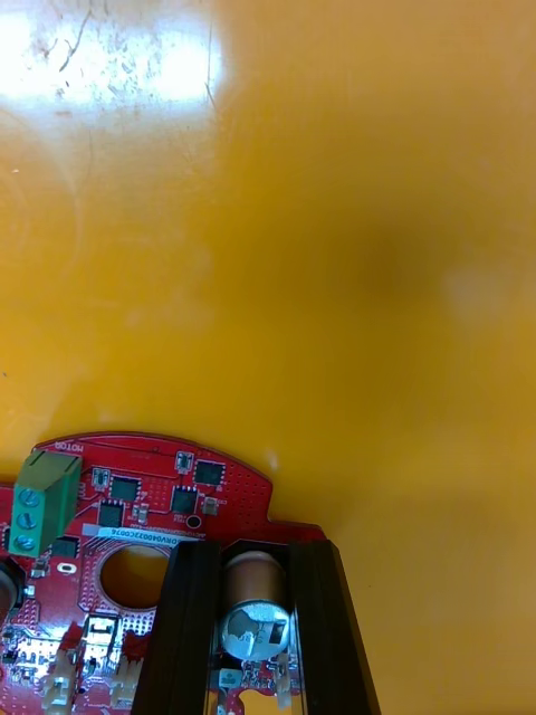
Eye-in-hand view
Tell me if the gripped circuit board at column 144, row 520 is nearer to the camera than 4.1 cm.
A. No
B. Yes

A

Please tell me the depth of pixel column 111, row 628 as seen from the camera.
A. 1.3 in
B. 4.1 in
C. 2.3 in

B

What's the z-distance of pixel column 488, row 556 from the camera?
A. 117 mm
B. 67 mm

A

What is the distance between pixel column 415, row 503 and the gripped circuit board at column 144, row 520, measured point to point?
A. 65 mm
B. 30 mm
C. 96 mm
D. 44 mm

A

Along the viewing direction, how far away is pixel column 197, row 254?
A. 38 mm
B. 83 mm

B

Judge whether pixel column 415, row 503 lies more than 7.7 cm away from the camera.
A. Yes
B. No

A

